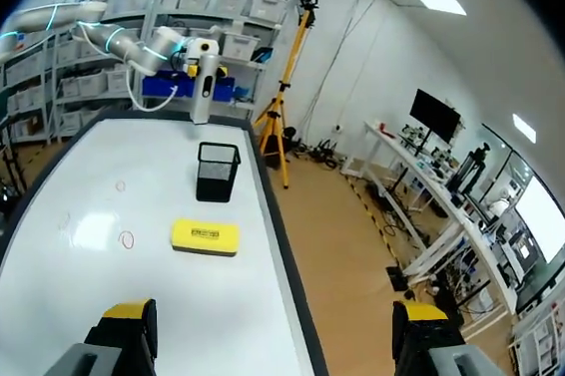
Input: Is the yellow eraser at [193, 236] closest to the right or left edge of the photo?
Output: Left.
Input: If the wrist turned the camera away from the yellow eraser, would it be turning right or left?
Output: Right.
